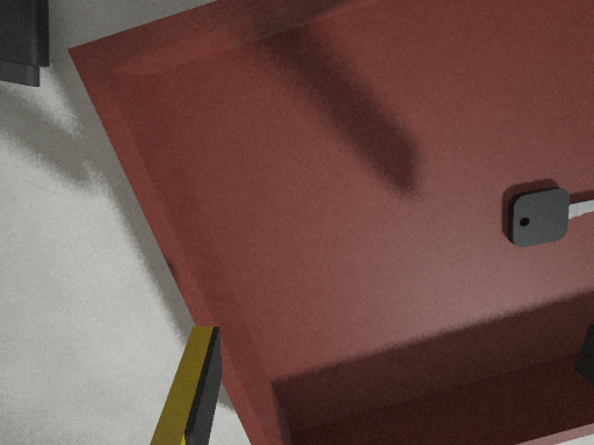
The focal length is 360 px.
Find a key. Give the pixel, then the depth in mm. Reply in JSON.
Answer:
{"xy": [543, 216], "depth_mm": 138}

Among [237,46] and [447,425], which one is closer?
[237,46]

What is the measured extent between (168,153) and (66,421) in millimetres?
138

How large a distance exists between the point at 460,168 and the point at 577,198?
0.167 feet

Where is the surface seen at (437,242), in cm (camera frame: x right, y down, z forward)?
(5.6, 0.8, 14.3)

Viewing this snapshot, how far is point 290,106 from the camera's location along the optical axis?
12.3cm

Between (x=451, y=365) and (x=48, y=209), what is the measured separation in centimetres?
18.0

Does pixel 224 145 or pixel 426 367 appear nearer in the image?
pixel 224 145

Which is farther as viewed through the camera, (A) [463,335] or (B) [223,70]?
(A) [463,335]

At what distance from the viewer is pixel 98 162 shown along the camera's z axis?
5.02 inches

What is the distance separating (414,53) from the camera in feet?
0.393

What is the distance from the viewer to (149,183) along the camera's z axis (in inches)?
3.79

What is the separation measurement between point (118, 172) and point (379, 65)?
0.325 ft

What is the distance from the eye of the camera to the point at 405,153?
13.0cm

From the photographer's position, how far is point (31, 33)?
0.106 metres

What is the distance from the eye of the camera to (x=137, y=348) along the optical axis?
15.3 cm

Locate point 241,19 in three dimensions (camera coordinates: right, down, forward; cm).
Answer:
(-1.3, -4.9, 8.5)

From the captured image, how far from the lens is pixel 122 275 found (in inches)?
5.59
